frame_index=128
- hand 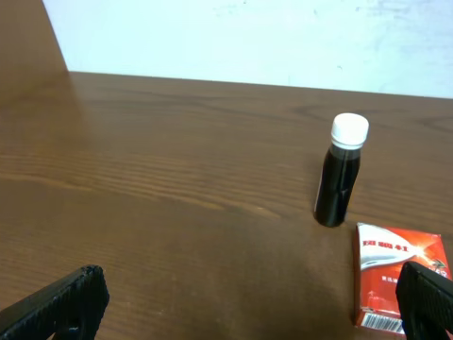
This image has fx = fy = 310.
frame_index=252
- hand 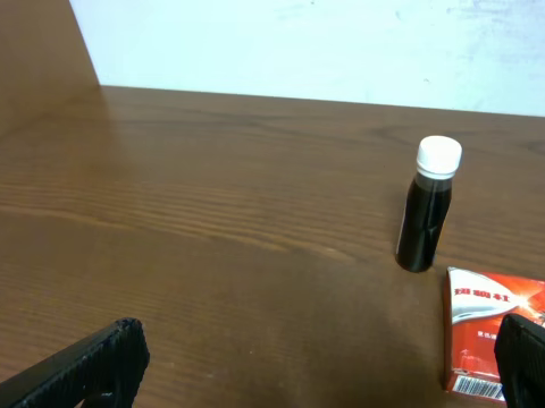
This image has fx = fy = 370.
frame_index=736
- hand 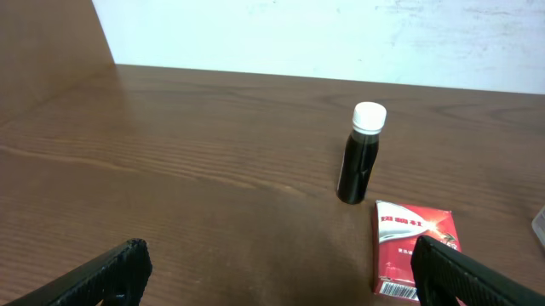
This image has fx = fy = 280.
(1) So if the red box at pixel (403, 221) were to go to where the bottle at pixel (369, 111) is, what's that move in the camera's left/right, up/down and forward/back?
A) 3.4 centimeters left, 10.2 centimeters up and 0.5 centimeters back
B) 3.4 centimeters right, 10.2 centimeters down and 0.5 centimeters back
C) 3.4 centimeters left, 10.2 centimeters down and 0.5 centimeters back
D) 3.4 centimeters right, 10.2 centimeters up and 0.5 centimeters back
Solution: A
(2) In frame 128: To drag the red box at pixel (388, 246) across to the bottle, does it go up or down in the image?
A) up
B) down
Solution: A
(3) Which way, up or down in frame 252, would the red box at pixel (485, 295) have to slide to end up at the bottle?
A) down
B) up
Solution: B
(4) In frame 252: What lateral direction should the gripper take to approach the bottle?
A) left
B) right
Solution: B
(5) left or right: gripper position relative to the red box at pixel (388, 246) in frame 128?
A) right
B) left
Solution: B
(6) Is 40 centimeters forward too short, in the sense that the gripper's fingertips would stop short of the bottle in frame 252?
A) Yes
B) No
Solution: B
